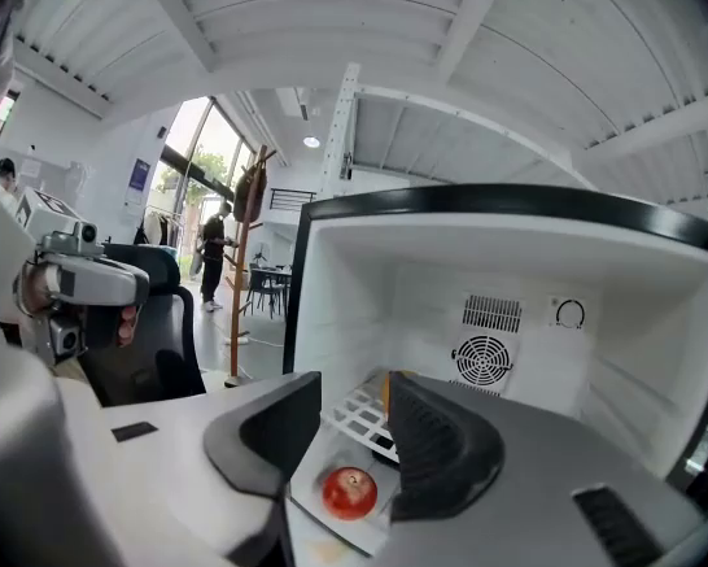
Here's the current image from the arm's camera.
Question: Between the open fridge at pixel (367, 282) and the point at (200, 336), how far is it, in feet? Round it. Number only.
Answer: 10

Question: Depth-wise, how much farther is the point at (300, 180) than the point at (405, 325), in feet? Round it. Number only.
Answer: 18

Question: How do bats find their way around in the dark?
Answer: Many bats make high-pitched calls and listen for the echoes.

Question: the open fridge at pixel (367, 282) further than 0.4 ft from cam
True or false?
Answer: True.

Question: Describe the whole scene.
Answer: A gripper with two dark fingers is in front of an open white compartment with a black rim, a fan grille at the back and a round red item near the front. Behind it is a bright room with a high white ceiling, tall windows, a black chair and a wooden coat stand. A person in dark clothes stands in the background.

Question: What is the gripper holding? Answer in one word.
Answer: Nothing

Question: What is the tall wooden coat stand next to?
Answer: The coat stand is next to a black office chair.

